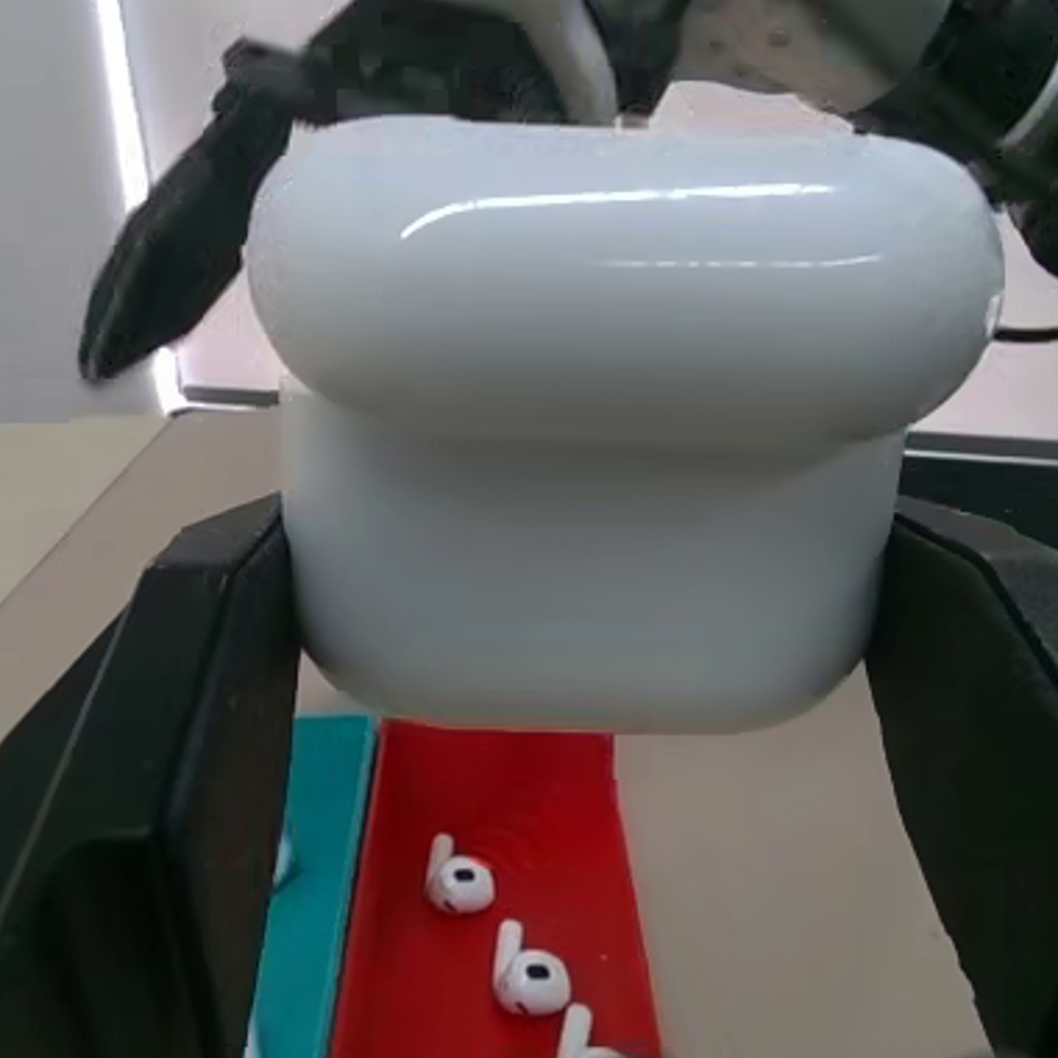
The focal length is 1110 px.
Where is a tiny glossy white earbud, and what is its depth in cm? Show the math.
Pixel: (530, 975)
Endpoints: (494, 967), (566, 967)
Size in pixels = 566 - 494 = 72 px
Physical size ~ 1.8 cm
Depth = focal length * physical size / size in pixels = 1110 * 1.8 / 72 = 27.8 cm
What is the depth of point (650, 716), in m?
0.093
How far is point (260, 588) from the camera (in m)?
0.085
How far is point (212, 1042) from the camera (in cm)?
6.9
